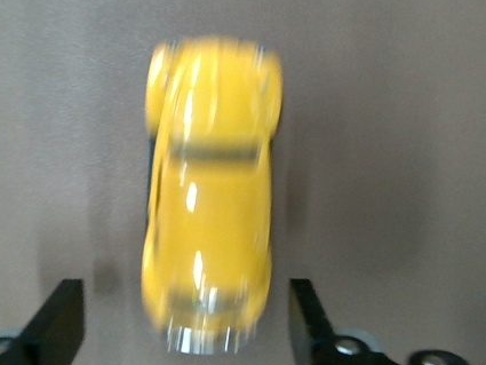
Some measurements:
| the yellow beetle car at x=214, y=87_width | 3.5 centimetres |
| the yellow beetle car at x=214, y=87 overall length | 10.6 centimetres |
